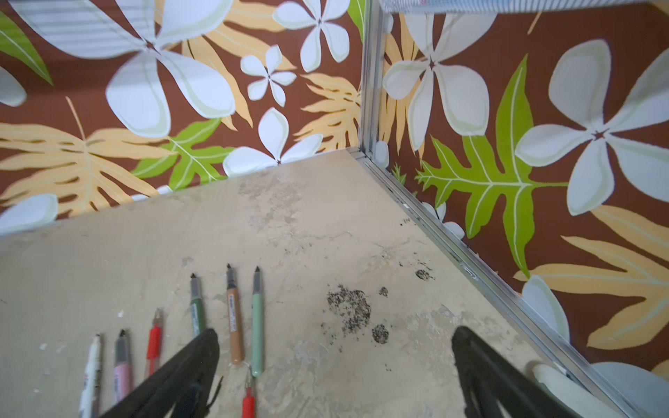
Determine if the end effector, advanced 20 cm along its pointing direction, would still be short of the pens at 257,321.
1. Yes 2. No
2. No
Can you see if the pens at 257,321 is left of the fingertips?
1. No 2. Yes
2. Yes
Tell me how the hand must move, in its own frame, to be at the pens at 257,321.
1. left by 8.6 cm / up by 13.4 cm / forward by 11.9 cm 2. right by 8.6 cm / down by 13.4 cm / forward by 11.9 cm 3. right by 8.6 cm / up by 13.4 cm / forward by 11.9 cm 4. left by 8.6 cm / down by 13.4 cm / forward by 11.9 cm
4. left by 8.6 cm / down by 13.4 cm / forward by 11.9 cm
